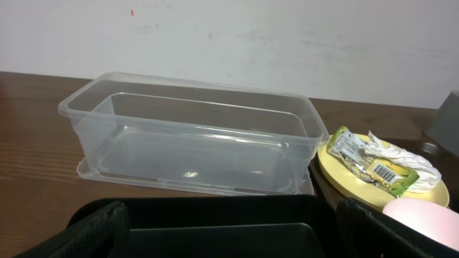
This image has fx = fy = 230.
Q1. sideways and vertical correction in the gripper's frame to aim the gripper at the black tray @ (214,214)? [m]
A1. The in-plane displacement from the gripper axis to the black tray @ (214,214) amounts to 0.018 m to the left and 0.132 m down.

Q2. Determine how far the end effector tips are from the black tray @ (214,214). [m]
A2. Measured at the fingertips, my distance to the black tray @ (214,214) is 0.183 m.

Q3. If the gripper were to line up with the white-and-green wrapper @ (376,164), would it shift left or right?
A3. From the hand's current position, the white-and-green wrapper @ (376,164) is to the right.

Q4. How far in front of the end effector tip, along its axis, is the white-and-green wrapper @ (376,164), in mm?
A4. The along-axis distance from the fingertips to the white-and-green wrapper @ (376,164) works out to 218 mm.

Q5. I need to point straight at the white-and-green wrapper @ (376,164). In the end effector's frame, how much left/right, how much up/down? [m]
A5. To line the gripper up with the white-and-green wrapper @ (376,164) in its own frame, it should move 0.218 m to the right and 0.127 m down.

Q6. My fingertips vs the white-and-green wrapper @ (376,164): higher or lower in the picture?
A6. In the picture, the fingertips appear lower than the white-and-green wrapper @ (376,164).

